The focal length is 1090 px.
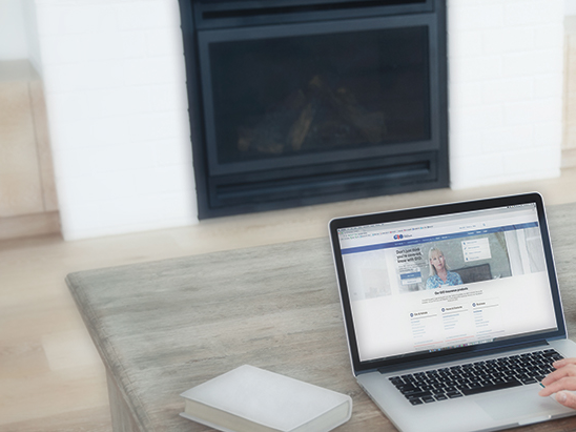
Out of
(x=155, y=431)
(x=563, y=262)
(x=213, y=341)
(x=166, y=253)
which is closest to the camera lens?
(x=155, y=431)

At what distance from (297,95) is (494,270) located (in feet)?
7.93

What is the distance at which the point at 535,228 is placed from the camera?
4.38 ft

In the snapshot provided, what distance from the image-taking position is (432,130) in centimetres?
389

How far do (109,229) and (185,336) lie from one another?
2.26 m

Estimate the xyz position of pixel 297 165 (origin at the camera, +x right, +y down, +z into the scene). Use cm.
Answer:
(3, -17, 375)

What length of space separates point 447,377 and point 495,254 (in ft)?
0.57

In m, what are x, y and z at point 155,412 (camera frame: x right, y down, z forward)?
(-0.14, 0.21, 1.15)

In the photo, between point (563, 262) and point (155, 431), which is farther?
point (563, 262)

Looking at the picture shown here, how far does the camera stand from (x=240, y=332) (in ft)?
4.50

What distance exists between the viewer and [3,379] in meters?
2.45

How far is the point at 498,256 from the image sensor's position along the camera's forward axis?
132cm

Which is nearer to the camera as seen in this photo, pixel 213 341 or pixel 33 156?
pixel 213 341

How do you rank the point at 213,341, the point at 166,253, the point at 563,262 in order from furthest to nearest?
the point at 166,253, the point at 563,262, the point at 213,341

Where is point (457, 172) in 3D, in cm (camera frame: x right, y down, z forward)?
(61, -16, 399)

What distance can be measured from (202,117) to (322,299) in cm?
216

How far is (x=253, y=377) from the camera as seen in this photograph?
119cm

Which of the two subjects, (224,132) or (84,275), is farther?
(224,132)

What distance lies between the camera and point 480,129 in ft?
12.9

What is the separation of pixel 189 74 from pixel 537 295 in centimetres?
233

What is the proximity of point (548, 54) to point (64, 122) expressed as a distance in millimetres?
1711

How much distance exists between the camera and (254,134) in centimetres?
367

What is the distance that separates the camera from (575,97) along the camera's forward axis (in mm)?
4043
